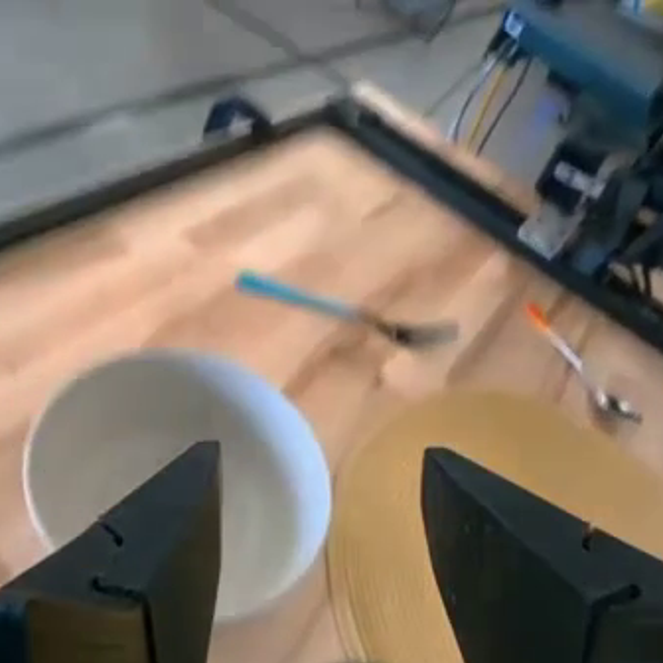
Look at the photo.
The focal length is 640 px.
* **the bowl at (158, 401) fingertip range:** 30.7 centimetres
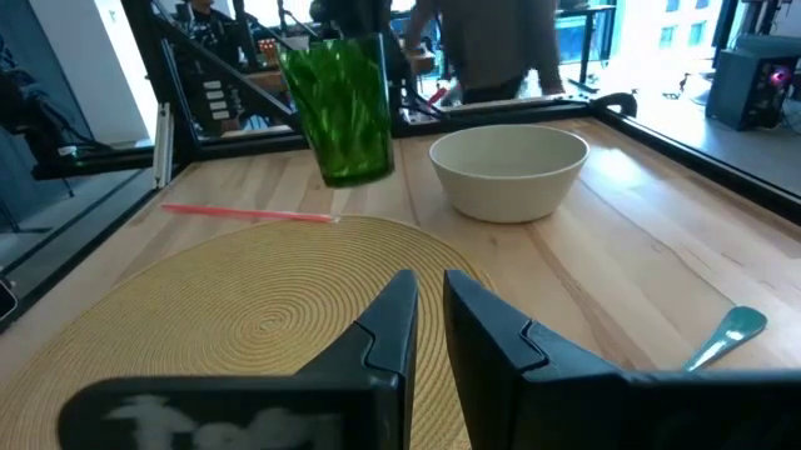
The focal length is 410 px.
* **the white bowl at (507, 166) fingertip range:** 43.2 centimetres
